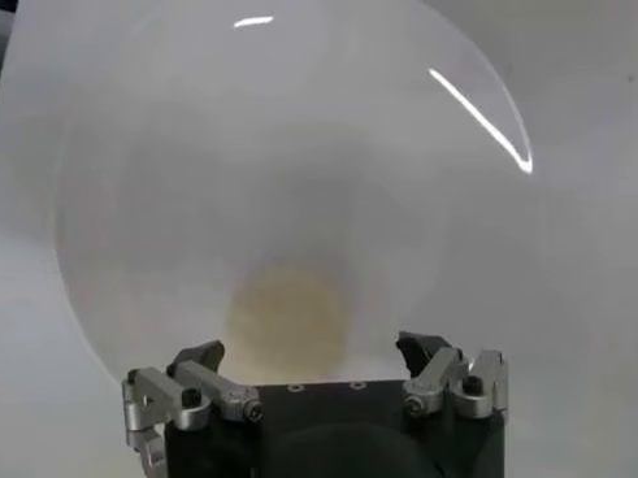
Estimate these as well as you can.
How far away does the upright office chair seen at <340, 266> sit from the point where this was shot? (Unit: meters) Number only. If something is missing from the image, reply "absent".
absent

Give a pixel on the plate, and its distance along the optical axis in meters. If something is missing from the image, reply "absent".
<195, 156>, 0.279m

